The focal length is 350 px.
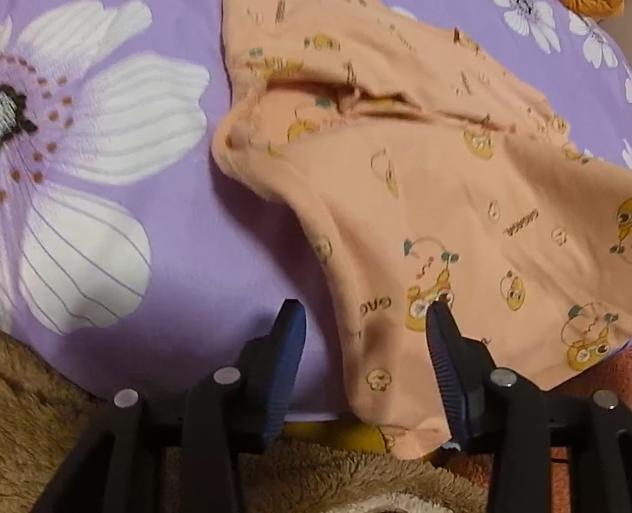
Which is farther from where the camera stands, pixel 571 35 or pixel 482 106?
pixel 571 35

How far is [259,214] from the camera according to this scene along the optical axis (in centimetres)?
15.5

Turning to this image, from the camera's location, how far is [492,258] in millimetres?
176

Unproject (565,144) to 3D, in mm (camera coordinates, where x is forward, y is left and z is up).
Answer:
(290, -262, 116)

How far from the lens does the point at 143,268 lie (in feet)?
0.429

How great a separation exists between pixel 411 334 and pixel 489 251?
0.070 m

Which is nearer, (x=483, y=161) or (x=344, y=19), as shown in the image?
(x=483, y=161)

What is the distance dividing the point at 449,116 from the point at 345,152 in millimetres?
125

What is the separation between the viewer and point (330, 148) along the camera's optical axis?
0.483 feet

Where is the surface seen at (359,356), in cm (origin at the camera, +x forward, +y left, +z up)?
(14.0, -1.7, -4.1)

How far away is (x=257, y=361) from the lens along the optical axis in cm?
8.8

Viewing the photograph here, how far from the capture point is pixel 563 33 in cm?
50.8

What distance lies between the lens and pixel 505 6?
0.436m

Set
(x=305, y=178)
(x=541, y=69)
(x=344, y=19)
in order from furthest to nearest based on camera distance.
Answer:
(x=541, y=69) → (x=344, y=19) → (x=305, y=178)

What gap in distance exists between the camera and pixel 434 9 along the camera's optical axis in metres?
0.322

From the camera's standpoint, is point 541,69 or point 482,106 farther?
point 541,69

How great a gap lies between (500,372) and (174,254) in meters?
0.123

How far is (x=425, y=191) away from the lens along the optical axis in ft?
0.534

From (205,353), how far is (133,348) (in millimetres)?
30

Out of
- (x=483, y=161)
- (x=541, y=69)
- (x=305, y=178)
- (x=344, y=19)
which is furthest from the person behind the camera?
(x=541, y=69)

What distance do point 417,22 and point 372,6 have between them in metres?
0.055

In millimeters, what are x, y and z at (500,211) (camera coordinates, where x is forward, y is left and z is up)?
(181, -106, 25)
